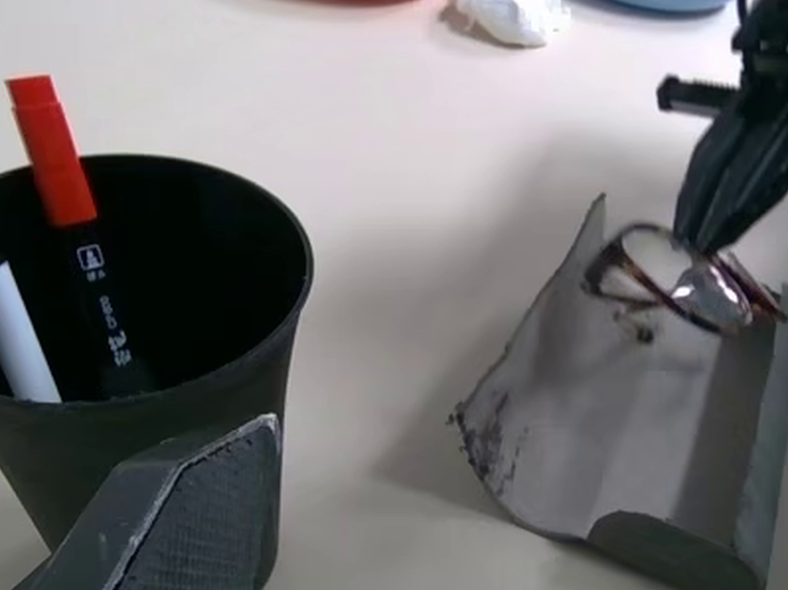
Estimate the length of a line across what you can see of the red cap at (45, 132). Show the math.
Physical span ≈ 3.2 cm
Edge pixels: (29, 77), (74, 224)
Span in pixels = √((74 - 29)² + (224 - 77)²) = 154 px
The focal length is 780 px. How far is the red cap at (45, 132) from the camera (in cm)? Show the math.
Depth = focal length × physical span / span in pixels = 780 × 3.2 / 154 = 16.2 cm
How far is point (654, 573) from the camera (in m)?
0.255
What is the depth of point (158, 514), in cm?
7.0
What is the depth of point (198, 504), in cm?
7.8
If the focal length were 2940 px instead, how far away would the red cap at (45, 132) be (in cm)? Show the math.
Depth = focal length × physical span / span in pixels = 2940 × 3.2 / 154 = 61.1 cm
